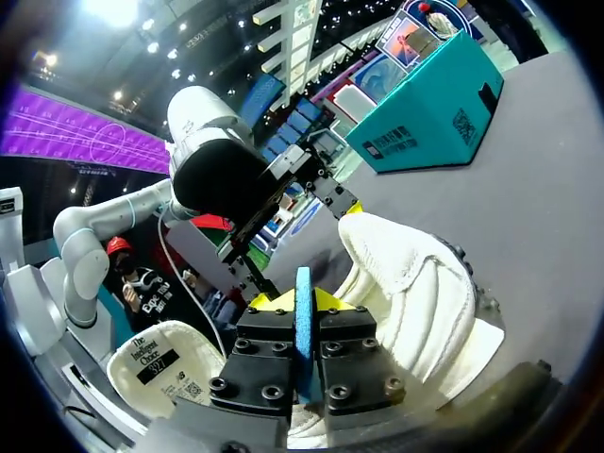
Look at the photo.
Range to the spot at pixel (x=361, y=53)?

~6100 millimetres

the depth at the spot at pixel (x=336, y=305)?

~94 millimetres

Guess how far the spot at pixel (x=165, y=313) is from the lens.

~1002 millimetres

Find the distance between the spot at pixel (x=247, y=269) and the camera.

~173 millimetres

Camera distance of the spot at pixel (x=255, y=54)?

~4563 millimetres

